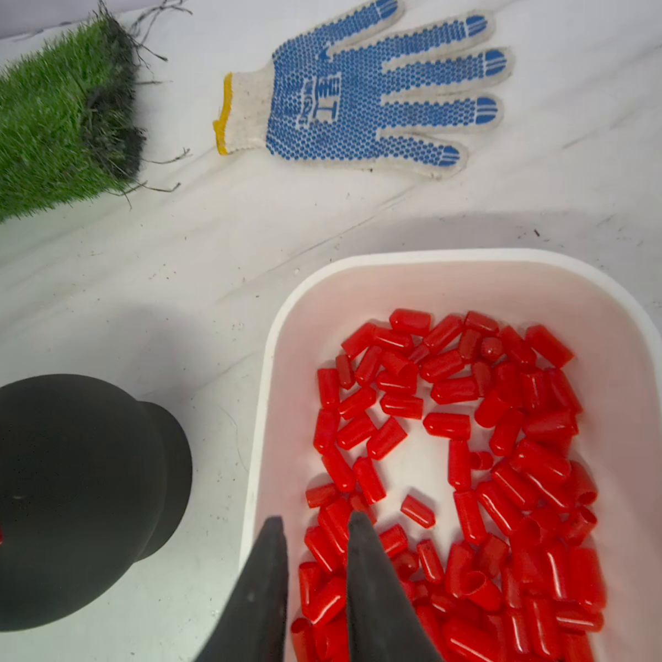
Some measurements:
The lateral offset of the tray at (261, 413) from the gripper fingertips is 25 mm to the left.
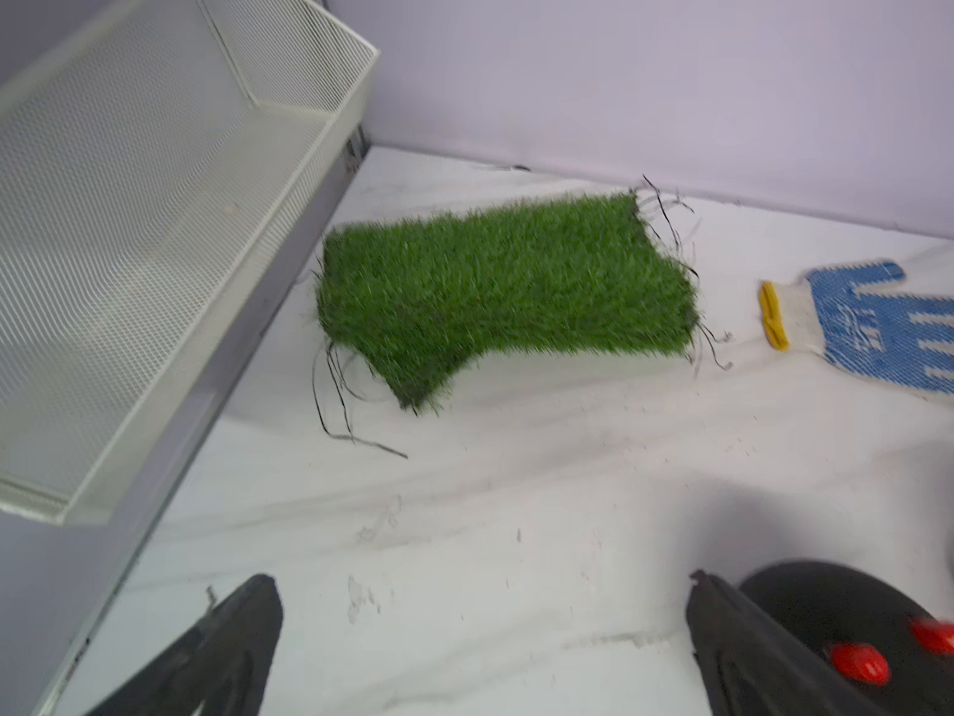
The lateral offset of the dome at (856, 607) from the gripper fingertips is 180 mm to the right.
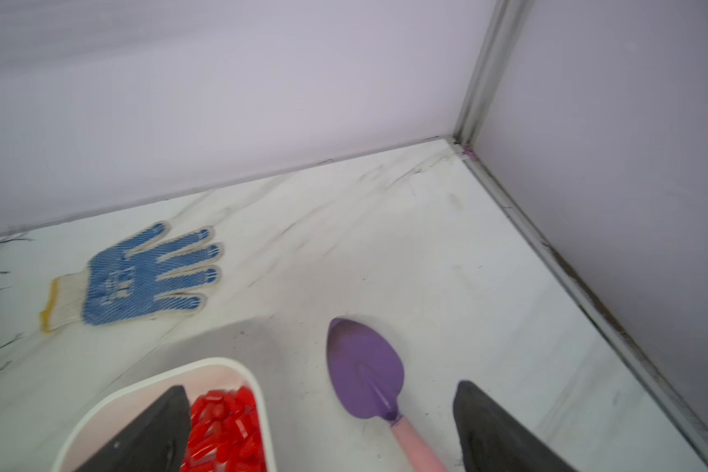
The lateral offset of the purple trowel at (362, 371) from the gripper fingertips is 42 mm to the right.
